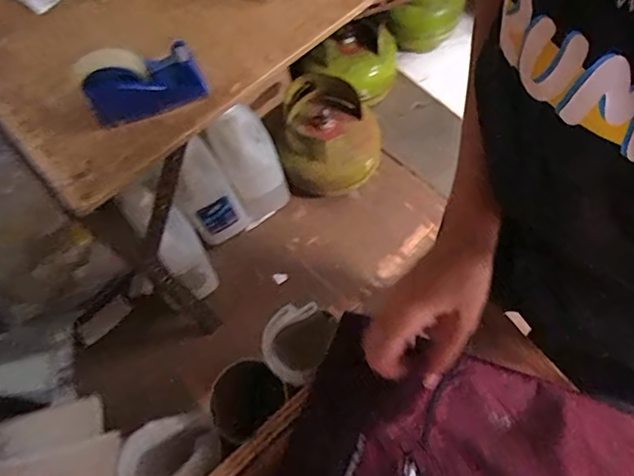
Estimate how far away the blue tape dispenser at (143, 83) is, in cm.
77.0
